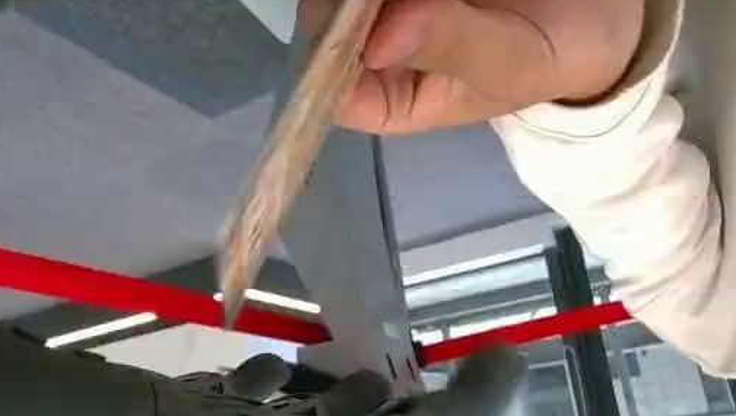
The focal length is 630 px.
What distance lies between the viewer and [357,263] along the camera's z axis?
1.199 meters

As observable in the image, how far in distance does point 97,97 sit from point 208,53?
39.1 centimetres

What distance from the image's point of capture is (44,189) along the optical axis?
232.1 centimetres

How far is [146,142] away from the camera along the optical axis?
2.114 meters

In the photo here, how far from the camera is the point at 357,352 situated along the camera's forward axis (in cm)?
113.6

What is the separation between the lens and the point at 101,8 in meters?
1.512

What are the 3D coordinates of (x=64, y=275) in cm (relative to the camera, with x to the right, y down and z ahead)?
(-38.7, 8.6, 79.2)

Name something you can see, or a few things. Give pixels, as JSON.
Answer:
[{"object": "thin card", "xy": [297, 148]}]

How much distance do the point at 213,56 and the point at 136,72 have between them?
225 millimetres

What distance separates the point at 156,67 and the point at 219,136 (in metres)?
0.433

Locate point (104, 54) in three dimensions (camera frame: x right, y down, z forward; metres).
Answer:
(-0.695, -0.403, 1.671)

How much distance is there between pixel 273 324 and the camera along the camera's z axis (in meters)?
1.081

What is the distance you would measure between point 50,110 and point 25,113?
0.073 meters

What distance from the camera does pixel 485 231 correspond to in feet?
11.600

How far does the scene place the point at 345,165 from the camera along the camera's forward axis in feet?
4.253
